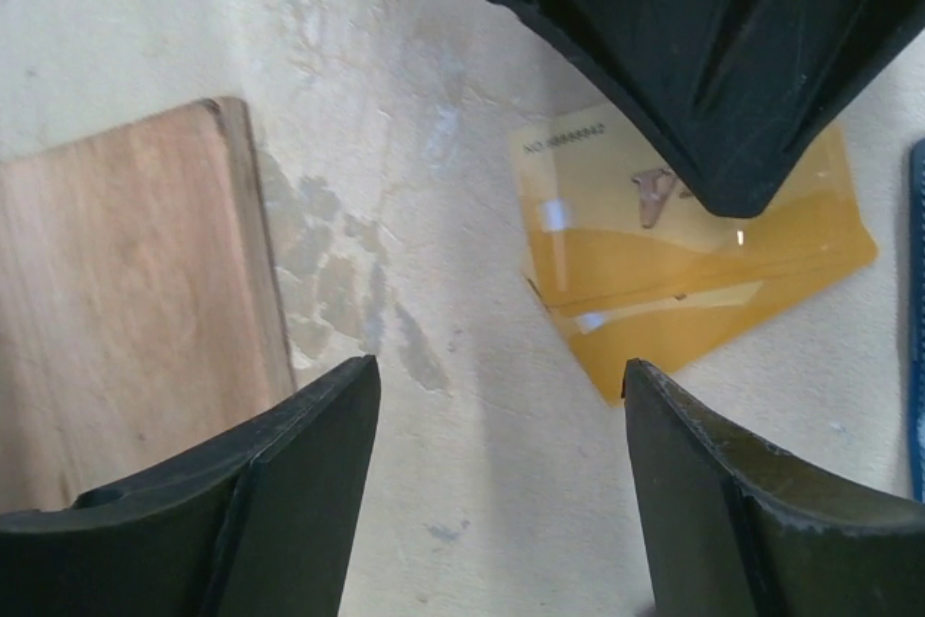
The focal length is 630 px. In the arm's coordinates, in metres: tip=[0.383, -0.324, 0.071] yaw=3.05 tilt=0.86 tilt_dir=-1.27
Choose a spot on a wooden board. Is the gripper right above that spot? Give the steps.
Wooden board: pixel (96, 351)
Spot straight below the gripper: (564, 345)
Gap right in the image ≈ -0.204 m
Gap up in the image ≈ -0.016 m
Image right, in the arm's axes = (cos(yaw), sin(yaw)) = (cos(3.05), sin(3.05)) = (-0.996, 0.091)
Image up, in the arm's axes = (-sin(yaw), cos(yaw)) = (-0.091, -0.996)
Move = gap right × image right + gap up × image up = -0.204 × (-0.996, 0.091) + (-0.016) × (-0.091, -0.996) = (0.205, -0.003) m
New position = tip + move = (0.383, -0.324) + (0.205, -0.003) = (0.588, -0.327) m
Length of the move = √(0.205² + (-0.003)²) = 0.205 m
Lined up (within 0.02 m)? 0.205 ≥ 0.02, so no
